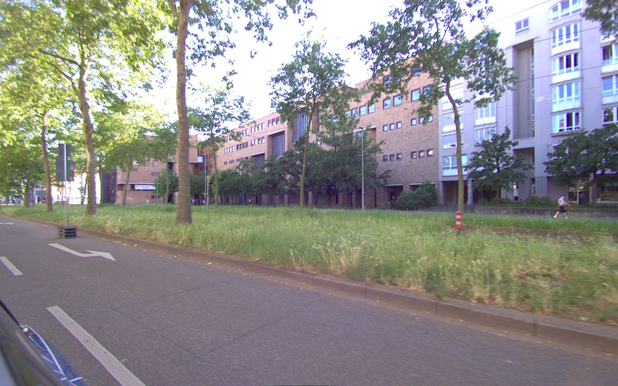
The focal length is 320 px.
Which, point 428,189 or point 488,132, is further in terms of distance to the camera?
point 428,189

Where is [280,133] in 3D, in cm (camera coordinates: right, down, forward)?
(-520, -1244, 7028)

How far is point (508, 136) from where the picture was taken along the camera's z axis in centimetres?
2899

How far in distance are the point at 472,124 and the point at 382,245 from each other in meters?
36.6

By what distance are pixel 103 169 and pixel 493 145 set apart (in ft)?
182

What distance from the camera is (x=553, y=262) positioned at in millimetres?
5221

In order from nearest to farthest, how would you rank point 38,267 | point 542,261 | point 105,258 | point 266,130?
point 542,261 < point 38,267 < point 105,258 < point 266,130

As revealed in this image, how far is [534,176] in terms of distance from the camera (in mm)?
34078

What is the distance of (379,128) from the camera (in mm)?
48196

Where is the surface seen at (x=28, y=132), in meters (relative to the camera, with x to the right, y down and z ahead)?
(-25.95, -5.46, 30.26)

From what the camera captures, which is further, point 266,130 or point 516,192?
point 266,130

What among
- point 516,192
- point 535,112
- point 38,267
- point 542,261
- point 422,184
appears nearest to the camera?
point 542,261

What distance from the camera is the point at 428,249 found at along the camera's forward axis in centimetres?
706

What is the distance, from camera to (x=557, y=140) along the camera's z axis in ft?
101

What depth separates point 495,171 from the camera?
103 ft

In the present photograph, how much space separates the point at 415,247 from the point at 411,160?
3879 centimetres

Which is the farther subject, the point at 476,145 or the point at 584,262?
the point at 476,145

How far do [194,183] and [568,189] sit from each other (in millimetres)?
48778

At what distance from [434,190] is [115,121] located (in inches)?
1763

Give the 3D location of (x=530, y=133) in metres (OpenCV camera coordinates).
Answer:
(24.26, -6.15, 34.48)

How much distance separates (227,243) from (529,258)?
646cm

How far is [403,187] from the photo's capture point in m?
44.7

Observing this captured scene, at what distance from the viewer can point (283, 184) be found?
42766 millimetres
